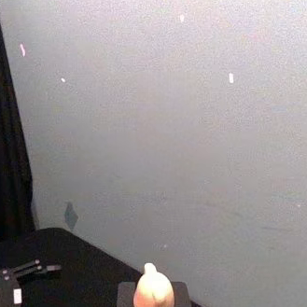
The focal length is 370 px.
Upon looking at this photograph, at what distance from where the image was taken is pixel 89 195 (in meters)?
0.799

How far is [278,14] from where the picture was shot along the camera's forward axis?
41.5cm

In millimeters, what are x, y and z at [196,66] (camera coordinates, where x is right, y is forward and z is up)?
(58, 513, 118)

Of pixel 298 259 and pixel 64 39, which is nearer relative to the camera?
pixel 298 259

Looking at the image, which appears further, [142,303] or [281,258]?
[281,258]

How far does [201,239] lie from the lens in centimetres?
56.6

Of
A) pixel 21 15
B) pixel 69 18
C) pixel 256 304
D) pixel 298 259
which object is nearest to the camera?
pixel 298 259

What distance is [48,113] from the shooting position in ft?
2.825

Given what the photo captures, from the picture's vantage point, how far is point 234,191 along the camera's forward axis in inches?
19.75

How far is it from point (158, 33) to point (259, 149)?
23.1 centimetres

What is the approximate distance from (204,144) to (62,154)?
0.436m

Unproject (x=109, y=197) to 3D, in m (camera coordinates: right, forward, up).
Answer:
(-0.089, 0.739, -0.089)

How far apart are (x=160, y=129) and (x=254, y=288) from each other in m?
0.273

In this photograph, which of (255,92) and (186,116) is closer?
(255,92)

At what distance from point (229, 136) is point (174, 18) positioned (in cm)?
18.3

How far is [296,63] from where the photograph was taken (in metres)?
0.410

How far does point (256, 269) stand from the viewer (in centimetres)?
49.8

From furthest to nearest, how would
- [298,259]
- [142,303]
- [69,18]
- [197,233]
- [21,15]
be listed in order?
[21,15], [69,18], [197,233], [298,259], [142,303]

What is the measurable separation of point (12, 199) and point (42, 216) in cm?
9.6

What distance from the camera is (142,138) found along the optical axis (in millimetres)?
627

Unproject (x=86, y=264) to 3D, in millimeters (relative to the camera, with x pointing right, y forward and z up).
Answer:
(-138, 735, -228)

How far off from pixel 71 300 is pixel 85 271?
96 mm

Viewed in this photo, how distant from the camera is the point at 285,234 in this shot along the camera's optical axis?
45.5cm
